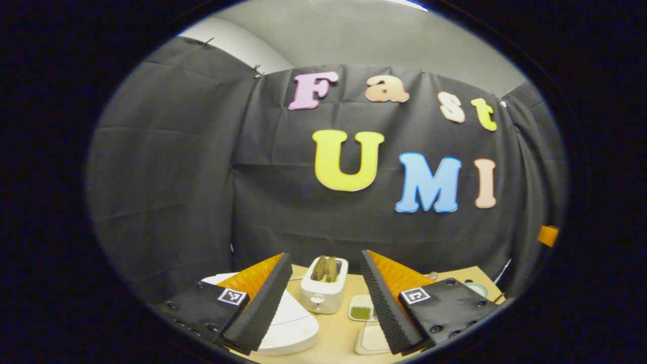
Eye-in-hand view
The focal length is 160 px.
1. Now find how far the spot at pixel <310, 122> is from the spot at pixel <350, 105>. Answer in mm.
About 211 mm.
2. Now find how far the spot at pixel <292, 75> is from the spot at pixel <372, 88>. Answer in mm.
About 469 mm.
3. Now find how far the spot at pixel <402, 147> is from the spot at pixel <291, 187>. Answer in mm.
About 527 mm.
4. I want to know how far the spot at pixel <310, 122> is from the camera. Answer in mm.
About 705 mm.
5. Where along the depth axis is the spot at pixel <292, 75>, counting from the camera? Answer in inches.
About 28.5 in.
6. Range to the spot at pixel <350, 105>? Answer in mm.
About 664 mm.
